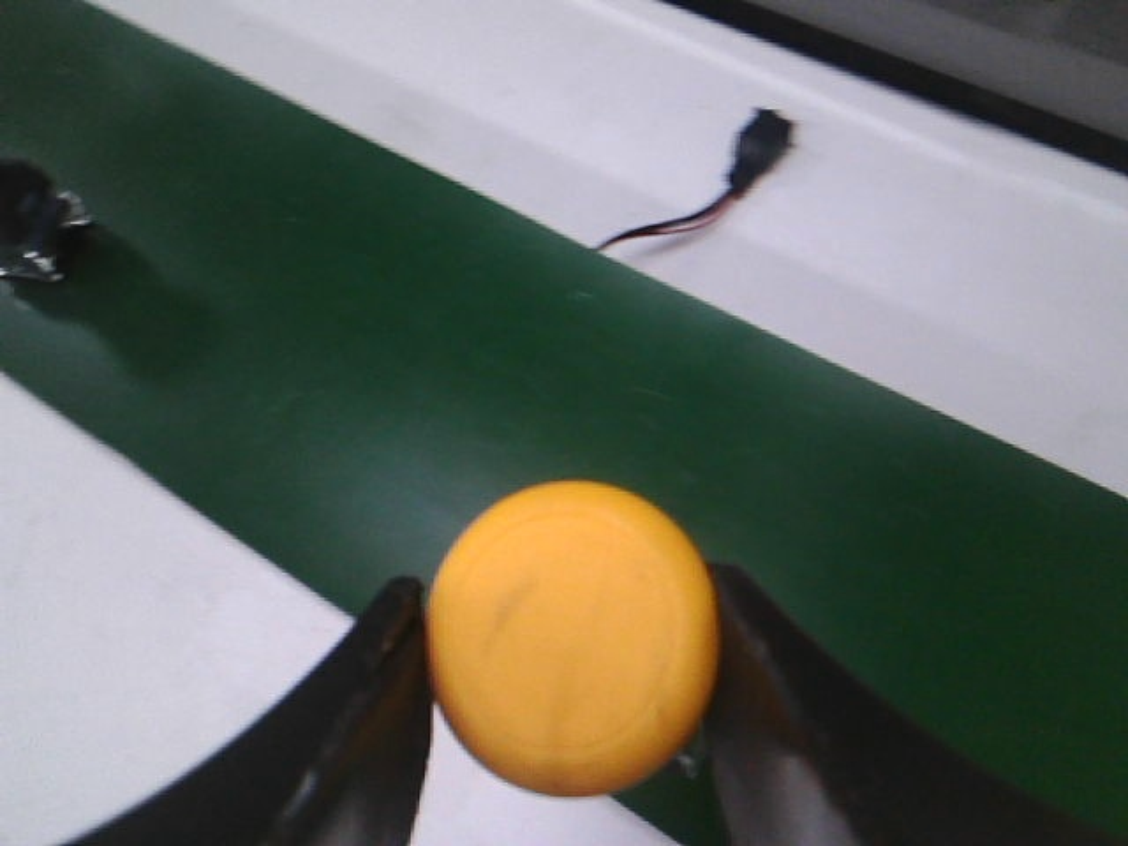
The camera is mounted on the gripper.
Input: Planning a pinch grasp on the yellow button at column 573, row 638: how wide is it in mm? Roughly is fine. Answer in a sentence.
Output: For the yellow button at column 573, row 638, the width is 34 mm.
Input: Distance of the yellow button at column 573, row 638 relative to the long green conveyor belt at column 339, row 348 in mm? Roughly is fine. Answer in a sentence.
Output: Between the long green conveyor belt at column 339, row 348 and the yellow button at column 573, row 638, the distance is 226 mm.
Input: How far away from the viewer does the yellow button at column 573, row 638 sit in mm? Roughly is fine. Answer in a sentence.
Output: The yellow button at column 573, row 638 is at a depth of 100 mm.
